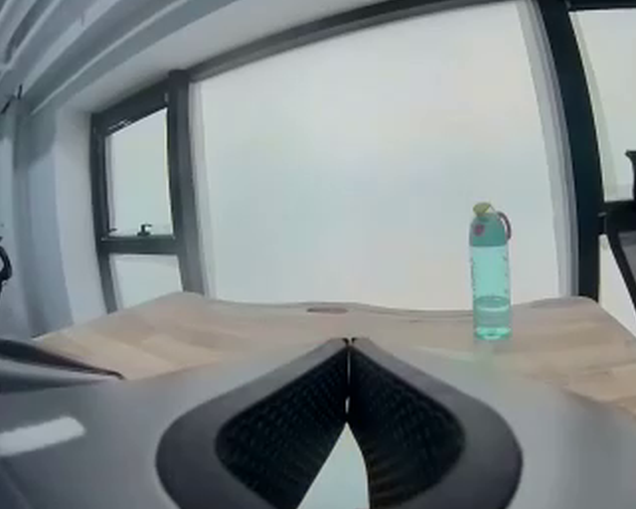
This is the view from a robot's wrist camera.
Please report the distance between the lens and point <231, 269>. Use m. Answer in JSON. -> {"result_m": 1.460}
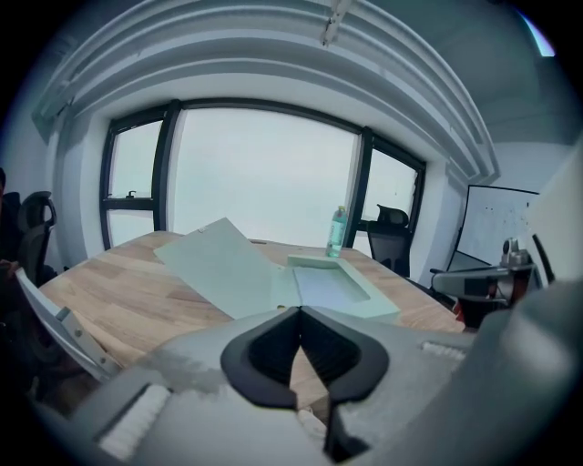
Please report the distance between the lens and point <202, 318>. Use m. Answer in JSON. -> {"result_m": 0.230}
